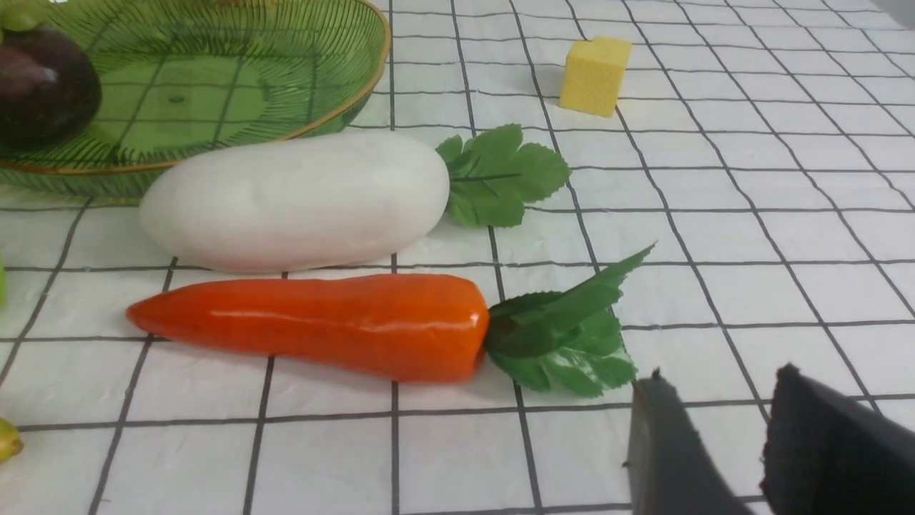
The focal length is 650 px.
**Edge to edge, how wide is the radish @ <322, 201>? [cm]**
Around 5.8cm

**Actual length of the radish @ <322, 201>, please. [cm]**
Around 18.8cm

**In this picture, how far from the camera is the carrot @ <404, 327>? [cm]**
Around 23.8cm

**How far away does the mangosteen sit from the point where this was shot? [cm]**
Around 32.4cm

